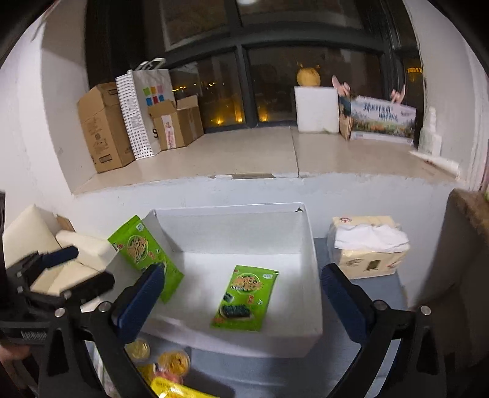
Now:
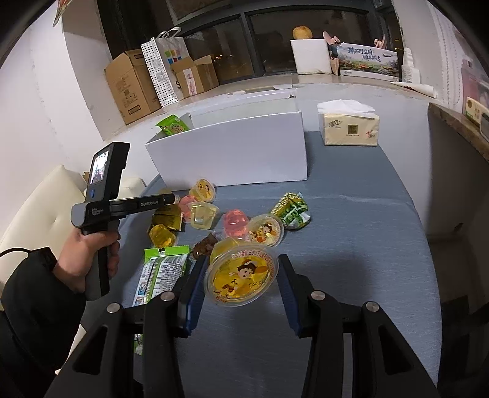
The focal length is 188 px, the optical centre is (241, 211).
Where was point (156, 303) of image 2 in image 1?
on the gripper
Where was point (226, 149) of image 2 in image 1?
[202, 339]
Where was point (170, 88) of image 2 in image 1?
[145, 137]
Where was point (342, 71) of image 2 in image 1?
[353, 133]
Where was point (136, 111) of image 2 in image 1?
[107, 161]
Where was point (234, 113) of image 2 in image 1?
[215, 223]
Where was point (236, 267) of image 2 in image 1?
out of view
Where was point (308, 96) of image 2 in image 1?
[318, 187]
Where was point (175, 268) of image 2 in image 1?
out of view
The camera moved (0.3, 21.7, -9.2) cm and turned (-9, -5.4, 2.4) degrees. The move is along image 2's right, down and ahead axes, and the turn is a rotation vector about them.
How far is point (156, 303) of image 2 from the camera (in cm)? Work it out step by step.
Match in image 1: it moves with the camera, so can't triangulate
Depth by eye: about 6.8 cm
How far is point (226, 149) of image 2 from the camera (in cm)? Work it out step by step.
Match in image 1: (202, 339)
Lens distortion: too large to triangulate
Depth by eye: about 29.0 cm
